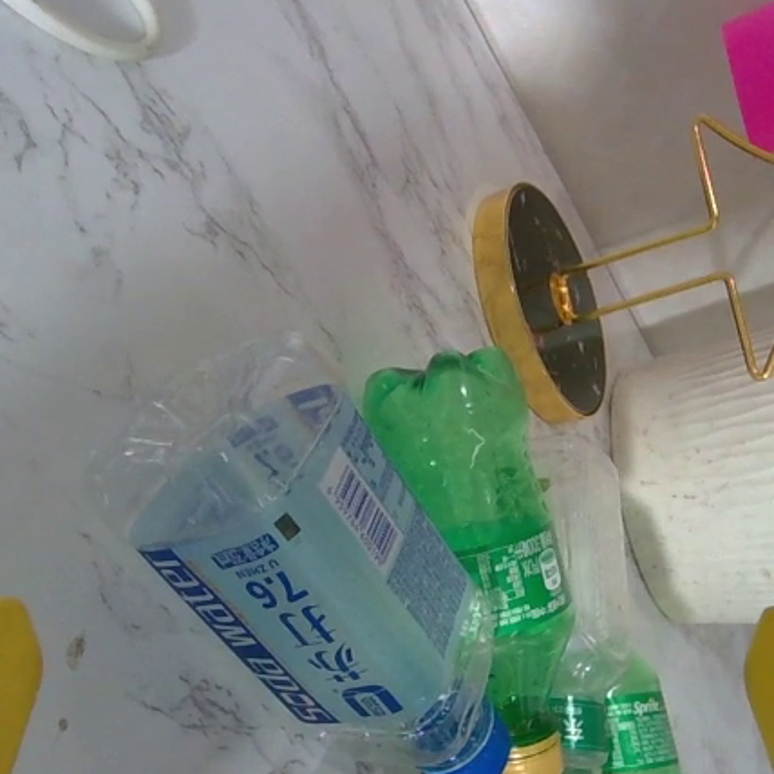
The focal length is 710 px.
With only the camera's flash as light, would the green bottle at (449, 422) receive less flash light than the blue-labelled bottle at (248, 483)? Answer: yes
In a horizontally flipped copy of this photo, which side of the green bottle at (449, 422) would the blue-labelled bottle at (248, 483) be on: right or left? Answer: right
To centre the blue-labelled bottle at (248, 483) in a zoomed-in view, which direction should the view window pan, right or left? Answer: left
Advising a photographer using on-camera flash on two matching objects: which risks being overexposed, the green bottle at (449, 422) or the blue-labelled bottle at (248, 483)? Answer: the blue-labelled bottle
